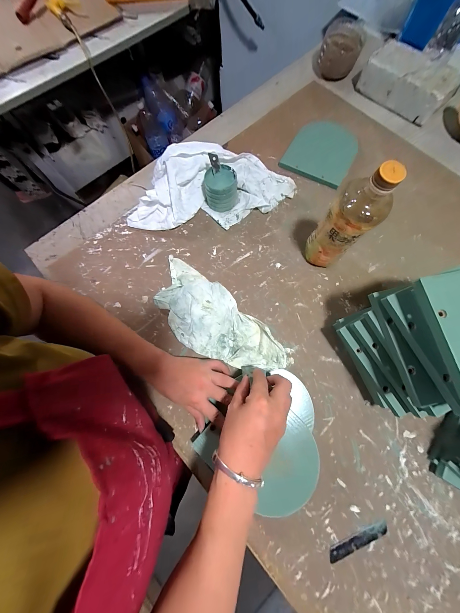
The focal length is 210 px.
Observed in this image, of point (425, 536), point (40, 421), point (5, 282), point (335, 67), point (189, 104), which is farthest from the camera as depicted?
point (189, 104)

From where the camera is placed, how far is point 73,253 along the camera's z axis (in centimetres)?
45.0

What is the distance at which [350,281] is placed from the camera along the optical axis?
0.423 m

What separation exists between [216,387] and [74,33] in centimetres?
130.4

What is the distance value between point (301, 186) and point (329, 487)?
59.3 cm

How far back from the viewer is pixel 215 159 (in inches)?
16.23

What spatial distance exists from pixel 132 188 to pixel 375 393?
653 millimetres

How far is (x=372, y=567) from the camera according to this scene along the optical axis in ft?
0.997

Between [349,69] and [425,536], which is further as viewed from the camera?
[349,69]

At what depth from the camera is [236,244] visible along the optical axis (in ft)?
1.461

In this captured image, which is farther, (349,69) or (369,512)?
(349,69)

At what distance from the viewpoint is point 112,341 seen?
1.007 ft

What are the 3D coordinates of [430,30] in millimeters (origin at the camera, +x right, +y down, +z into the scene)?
(489, -675, 504)

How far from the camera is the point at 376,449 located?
34.2cm

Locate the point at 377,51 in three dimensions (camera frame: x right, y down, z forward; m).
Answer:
(0.358, -0.616, 0.499)

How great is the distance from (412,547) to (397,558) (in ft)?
0.095

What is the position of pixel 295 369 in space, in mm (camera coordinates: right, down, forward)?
(120, 115, 376)

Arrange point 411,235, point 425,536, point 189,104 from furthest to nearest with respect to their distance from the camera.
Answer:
point 189,104, point 411,235, point 425,536

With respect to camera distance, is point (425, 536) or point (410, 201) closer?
point (425, 536)

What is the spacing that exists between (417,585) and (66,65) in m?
1.538

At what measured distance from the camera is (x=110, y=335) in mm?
306

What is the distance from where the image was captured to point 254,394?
26.1 cm

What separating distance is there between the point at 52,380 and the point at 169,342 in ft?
0.730
